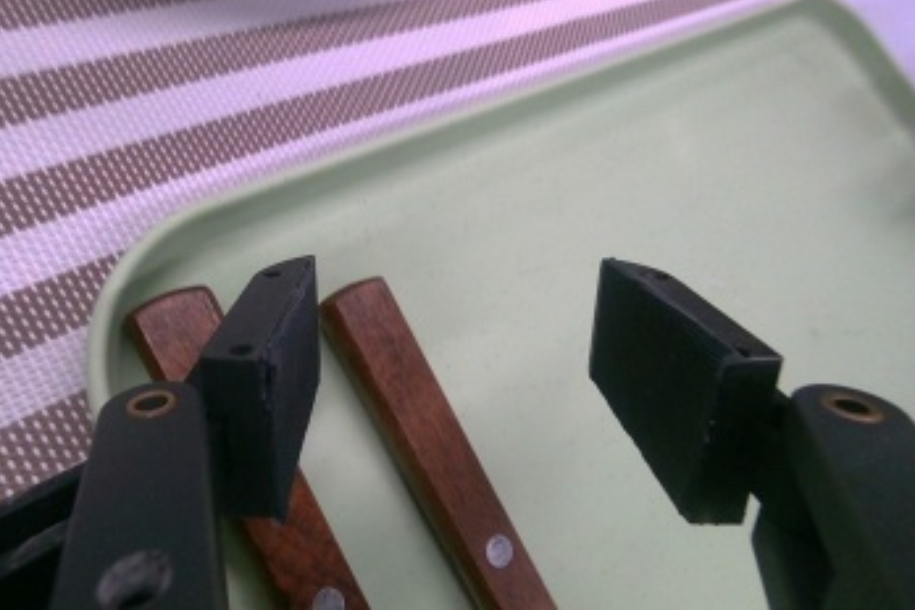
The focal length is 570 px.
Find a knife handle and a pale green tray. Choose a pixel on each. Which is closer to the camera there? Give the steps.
Knife handle: at (366, 327), depth ≈ 11.9 cm
Pale green tray: at (737, 161), depth ≈ 21.7 cm
Comparison: 11.9 < 21.7
Closer to the camera: knife handle
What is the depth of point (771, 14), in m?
0.26
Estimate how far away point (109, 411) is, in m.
0.07
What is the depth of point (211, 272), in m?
0.12
